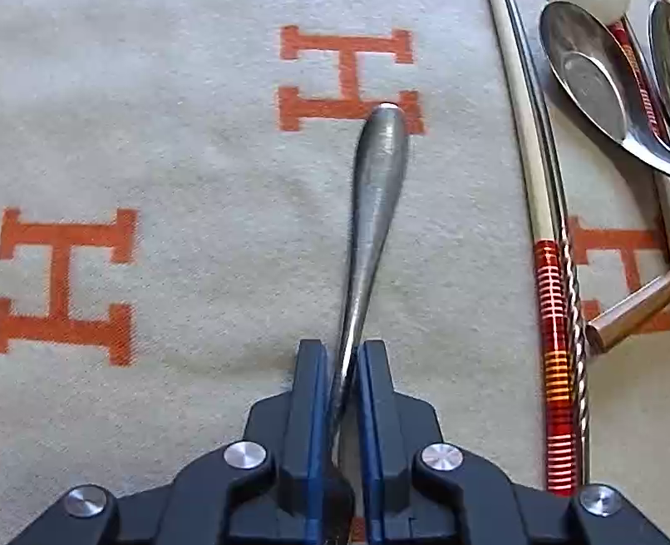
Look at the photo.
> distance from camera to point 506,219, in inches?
5.8 inches
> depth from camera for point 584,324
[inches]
5.4 inches
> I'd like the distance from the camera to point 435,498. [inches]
3.1 inches
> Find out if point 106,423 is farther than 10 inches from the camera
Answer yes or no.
No
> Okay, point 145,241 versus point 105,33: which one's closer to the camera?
Point 145,241
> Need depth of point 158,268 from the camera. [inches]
5.3 inches
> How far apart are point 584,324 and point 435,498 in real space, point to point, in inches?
3.4 inches
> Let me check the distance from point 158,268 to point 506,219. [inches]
4.0 inches
